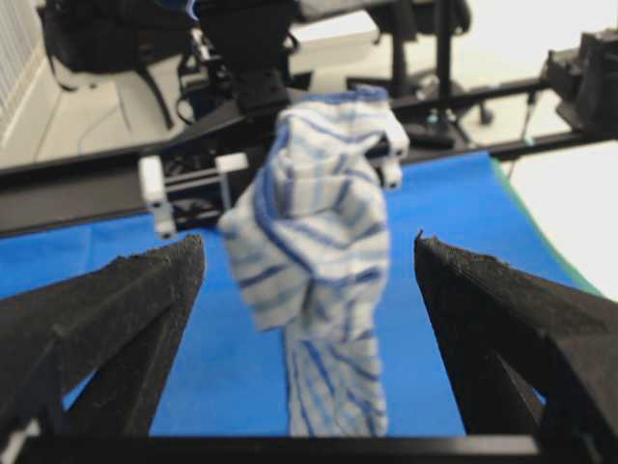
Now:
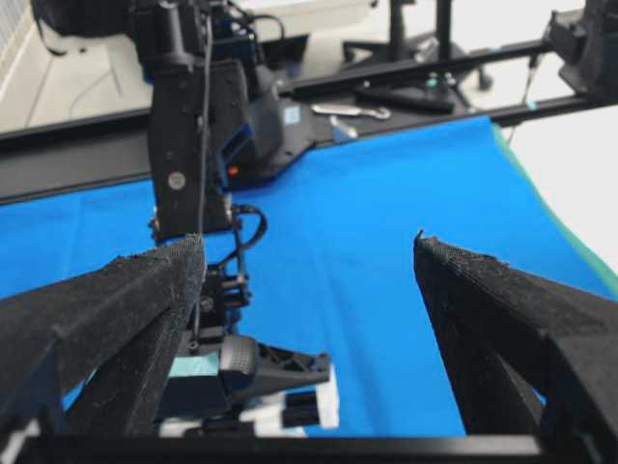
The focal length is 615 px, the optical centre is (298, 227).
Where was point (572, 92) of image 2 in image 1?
[569, 128]
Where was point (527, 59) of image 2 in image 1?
[526, 96]
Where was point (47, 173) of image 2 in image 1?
[59, 205]
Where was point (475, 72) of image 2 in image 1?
[475, 109]
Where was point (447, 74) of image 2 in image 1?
[447, 111]
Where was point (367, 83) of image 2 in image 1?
hidden
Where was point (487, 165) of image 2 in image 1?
[486, 199]
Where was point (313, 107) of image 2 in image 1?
hidden
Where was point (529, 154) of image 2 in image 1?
[528, 188]
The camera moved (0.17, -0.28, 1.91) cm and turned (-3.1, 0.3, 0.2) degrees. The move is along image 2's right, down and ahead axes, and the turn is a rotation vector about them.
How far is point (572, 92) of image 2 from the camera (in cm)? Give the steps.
Same point in image 1: (569, 128)
Lens distortion: small
With the camera's turn undone = (569, 128) rotated by (3.1, -0.3, -0.2) degrees = (568, 93)
Shift in x = 568 − 572 = -4 px, too small to triangulate
Depth by eye ≈ 83.9 cm
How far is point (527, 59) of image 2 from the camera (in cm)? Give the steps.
Same point in image 1: (526, 96)
Lens distortion: small
With the camera's turn undone = (526, 96) rotated by (3.1, -0.3, -0.2) degrees = (525, 60)
Shift in x = 525 − 527 = -2 px, too small to triangulate
Depth by eye ≈ 94.2 cm
